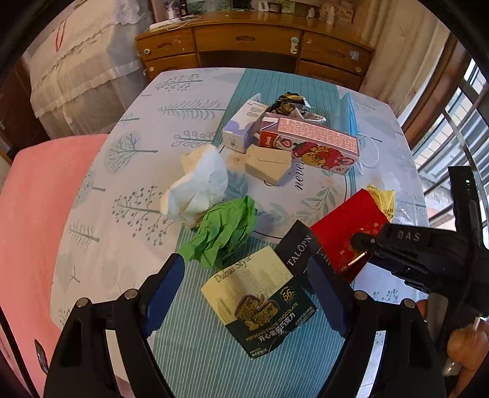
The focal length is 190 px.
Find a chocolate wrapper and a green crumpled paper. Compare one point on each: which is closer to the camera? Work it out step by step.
Chocolate wrapper: at (262, 300), depth ≈ 15.1 cm
Green crumpled paper: at (226, 230), depth ≈ 17.7 cm
Comparison: 15.1 < 17.7
Closer: chocolate wrapper
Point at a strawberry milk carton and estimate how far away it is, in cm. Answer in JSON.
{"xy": [318, 143], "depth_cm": 21.0}
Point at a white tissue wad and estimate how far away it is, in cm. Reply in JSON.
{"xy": [199, 190], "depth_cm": 17.9}
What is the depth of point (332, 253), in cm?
17.4
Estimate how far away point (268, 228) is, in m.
0.222
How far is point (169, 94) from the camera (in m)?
0.339
